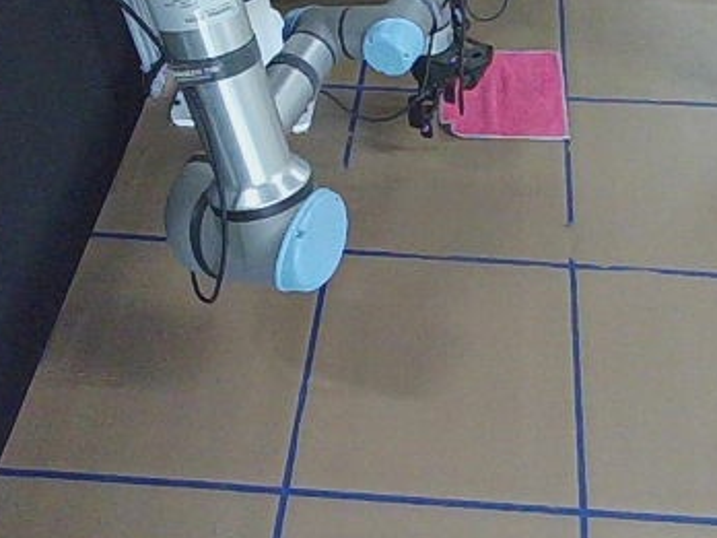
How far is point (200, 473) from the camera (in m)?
1.03
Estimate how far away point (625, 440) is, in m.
1.06
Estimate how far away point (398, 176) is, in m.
1.35
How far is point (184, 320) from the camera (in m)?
1.17
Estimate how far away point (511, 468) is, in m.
1.04
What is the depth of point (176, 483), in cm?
102.9
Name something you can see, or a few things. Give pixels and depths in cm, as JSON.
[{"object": "pink towel with white trim", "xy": [522, 93], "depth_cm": 146.4}]
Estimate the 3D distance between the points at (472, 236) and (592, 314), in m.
0.24
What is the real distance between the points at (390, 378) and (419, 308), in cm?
12.8
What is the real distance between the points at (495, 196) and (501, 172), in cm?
6.1
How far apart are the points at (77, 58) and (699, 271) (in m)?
1.13
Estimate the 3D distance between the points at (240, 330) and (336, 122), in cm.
46.7
